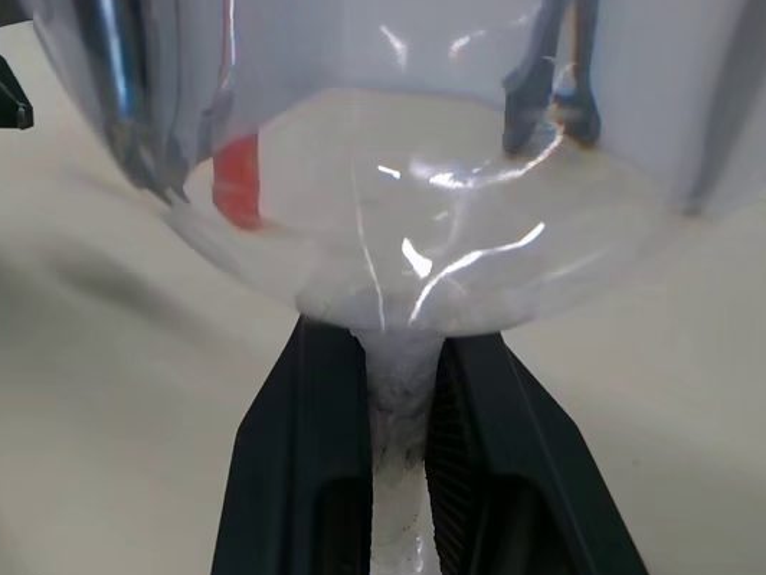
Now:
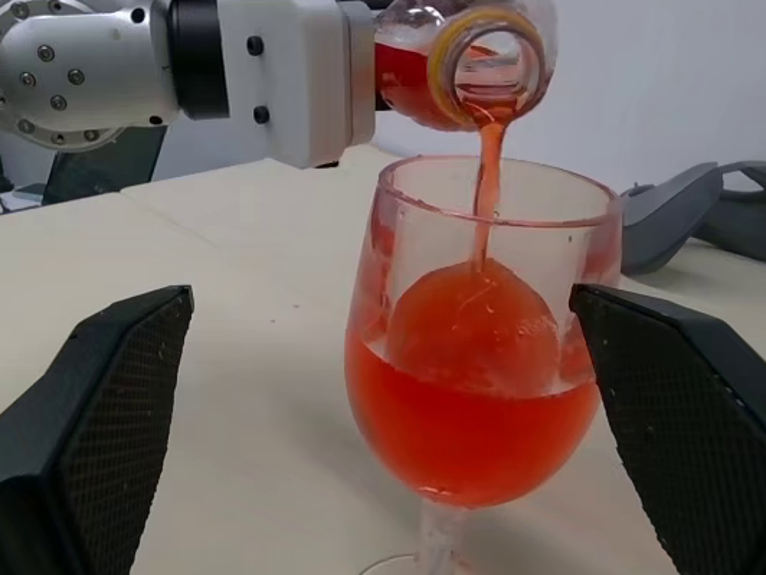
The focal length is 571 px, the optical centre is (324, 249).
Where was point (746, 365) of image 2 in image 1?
on the gripper
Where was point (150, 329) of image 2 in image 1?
on the gripper
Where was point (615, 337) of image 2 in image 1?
on the gripper
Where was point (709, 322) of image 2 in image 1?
on the gripper
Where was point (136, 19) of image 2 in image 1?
out of view
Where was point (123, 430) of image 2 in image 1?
on the gripper
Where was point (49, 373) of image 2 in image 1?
on the gripper
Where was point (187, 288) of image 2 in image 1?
on the gripper
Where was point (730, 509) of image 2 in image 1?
on the gripper
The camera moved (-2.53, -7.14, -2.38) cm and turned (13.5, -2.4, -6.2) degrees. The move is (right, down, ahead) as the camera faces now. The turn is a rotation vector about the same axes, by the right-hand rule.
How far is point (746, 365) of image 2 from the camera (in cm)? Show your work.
Same point in image 1: it moves with the camera, so can't triangulate
Estimated depth ~ 6.7 cm
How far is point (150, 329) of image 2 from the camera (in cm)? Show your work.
Same point in image 1: it moves with the camera, so can't triangulate
Estimated depth ~ 8.2 cm
